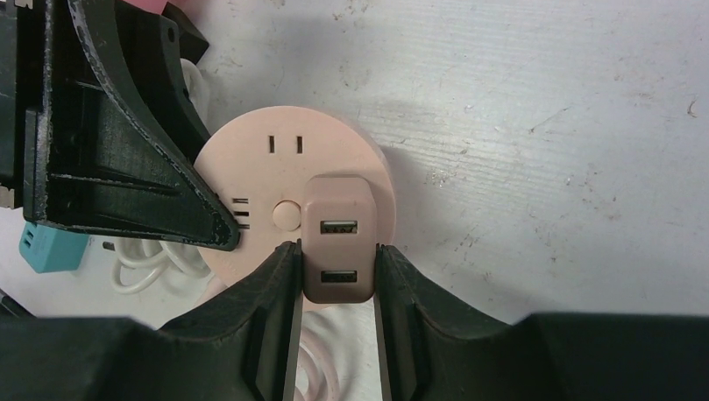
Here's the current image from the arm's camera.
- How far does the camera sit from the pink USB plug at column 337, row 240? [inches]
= 5.3
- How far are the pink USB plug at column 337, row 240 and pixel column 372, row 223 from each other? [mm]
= 13
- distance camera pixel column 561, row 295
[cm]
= 19.3
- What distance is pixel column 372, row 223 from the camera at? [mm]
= 135
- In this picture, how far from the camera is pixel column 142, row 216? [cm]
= 17.0
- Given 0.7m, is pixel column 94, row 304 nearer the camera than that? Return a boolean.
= true
